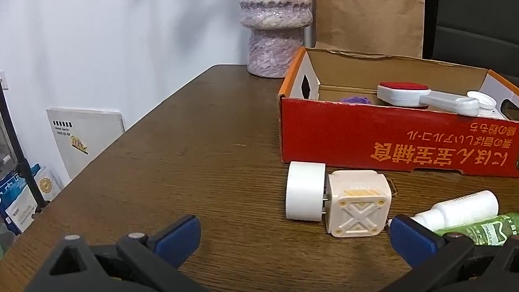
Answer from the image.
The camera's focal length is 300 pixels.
If a sideways scanning beam hits the red-topped brush located at [401, 91] after the white round plug located at [304, 191], is it travelling toward the left or right?
right
Towing the cream cube adapter located at [357, 209] and the red-topped brush located at [401, 91] away from the lens together, is the cream cube adapter located at [357, 209] the trailing one?
yes
Would swinging the camera right bring the red-topped brush located at [401, 91] closer to the middle of the image?
yes
Suppose the cream cube adapter located at [357, 209] moved straight down the image without any sideways drift. Would it end up in the right half of the frame?
yes
